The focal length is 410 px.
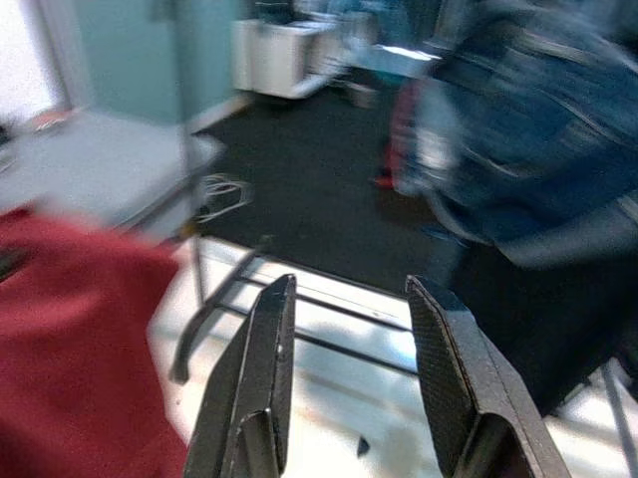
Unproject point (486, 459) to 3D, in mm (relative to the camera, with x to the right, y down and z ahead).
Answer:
(30, 41, 72)

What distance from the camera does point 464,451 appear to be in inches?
2.84

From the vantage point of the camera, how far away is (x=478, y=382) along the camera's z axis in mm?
72

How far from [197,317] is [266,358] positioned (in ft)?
2.903

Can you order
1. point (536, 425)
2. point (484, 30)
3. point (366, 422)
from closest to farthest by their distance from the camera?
point (536, 425) → point (484, 30) → point (366, 422)

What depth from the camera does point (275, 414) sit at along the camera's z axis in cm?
7.0

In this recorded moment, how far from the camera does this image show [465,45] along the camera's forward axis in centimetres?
53.6

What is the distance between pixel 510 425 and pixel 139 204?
38.07 inches

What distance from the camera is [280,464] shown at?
0.082m

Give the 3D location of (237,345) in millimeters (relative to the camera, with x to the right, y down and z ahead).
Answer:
(-17, 23, 82)

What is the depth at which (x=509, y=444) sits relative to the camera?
6.6cm

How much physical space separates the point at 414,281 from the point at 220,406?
61 mm

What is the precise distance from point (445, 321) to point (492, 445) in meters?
0.025

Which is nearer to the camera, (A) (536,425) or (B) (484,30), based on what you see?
(A) (536,425)

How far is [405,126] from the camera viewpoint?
60.9 centimetres

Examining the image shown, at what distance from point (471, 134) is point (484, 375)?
450 millimetres

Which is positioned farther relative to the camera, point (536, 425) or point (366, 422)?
point (366, 422)

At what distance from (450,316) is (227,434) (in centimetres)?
5.1

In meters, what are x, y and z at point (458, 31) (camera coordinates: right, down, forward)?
(0.187, -0.273, 0.538)

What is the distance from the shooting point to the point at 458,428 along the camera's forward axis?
73 millimetres

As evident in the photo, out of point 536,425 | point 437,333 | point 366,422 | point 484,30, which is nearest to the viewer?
point 536,425

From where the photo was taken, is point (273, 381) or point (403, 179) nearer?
point (273, 381)

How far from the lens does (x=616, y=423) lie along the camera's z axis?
0.911m
